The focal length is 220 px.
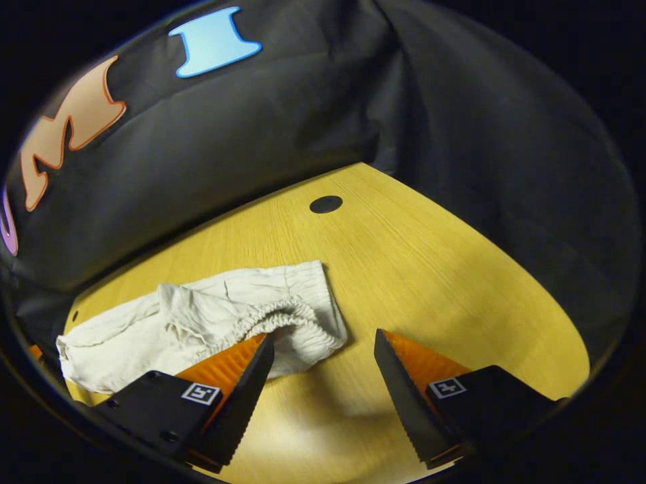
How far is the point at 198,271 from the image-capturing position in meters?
0.30

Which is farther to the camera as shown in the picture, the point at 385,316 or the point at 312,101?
the point at 312,101

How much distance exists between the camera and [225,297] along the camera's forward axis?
0.744 ft

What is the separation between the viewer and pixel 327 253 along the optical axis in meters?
0.27

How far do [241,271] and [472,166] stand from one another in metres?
0.55

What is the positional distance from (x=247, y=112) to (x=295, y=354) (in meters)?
0.40

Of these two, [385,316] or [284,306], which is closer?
[284,306]

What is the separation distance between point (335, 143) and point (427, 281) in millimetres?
355

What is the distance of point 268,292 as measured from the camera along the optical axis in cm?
22.1

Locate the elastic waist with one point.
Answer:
[286, 316]

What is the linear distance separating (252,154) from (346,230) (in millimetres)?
235

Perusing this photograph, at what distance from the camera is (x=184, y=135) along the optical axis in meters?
0.27

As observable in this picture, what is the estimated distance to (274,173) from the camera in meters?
0.40

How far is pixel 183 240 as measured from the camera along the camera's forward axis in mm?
386

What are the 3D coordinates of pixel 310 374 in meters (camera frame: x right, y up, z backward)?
(-0.010, -0.126, -0.149)

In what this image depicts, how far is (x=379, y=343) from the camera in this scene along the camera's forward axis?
0.14 meters

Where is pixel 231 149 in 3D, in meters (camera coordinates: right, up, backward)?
(-0.161, 0.187, -0.326)

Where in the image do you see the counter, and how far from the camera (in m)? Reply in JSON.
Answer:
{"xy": [428, 269], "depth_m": 0.208}

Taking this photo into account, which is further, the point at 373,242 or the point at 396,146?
the point at 396,146
